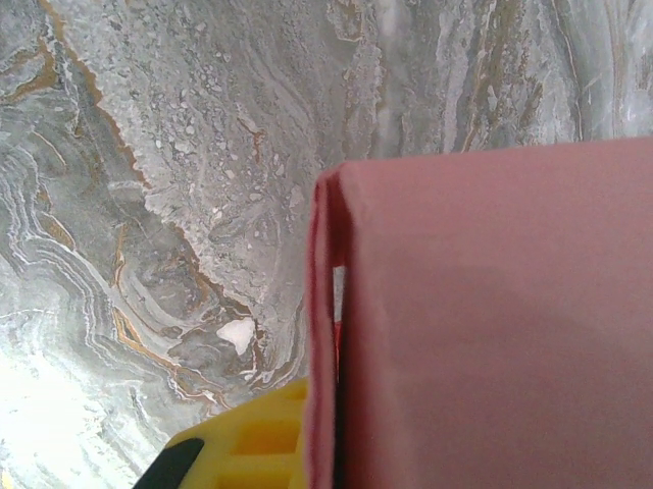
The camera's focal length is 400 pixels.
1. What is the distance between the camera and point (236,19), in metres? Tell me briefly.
From where the picture was taken, point (236,19) is about 0.155 m away.
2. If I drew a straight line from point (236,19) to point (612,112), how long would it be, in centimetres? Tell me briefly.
Point (236,19) and point (612,112) are 32.0 cm apart.
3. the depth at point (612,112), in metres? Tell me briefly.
Along the camera's viewing axis, point (612,112) is 0.327 m out.
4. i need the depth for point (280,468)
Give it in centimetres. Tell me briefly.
From the lens, point (280,468) is about 5.8 cm away.
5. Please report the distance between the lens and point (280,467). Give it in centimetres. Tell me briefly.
In camera coordinates, point (280,467) has a depth of 5.8 cm.
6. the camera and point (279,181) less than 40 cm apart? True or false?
true
